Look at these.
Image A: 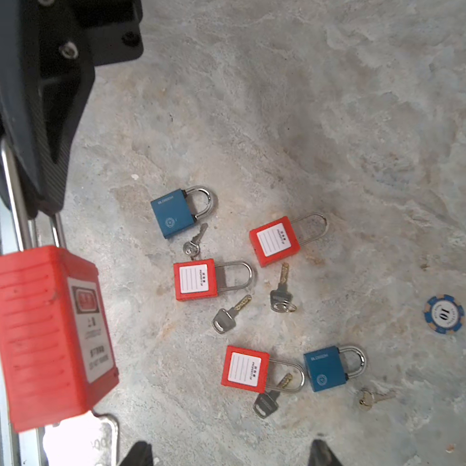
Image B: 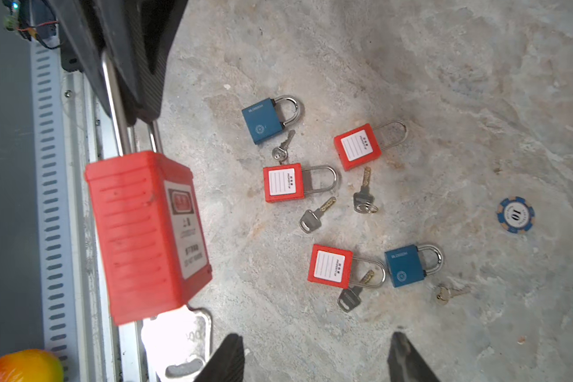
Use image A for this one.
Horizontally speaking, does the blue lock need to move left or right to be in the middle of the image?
left
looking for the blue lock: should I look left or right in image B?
right
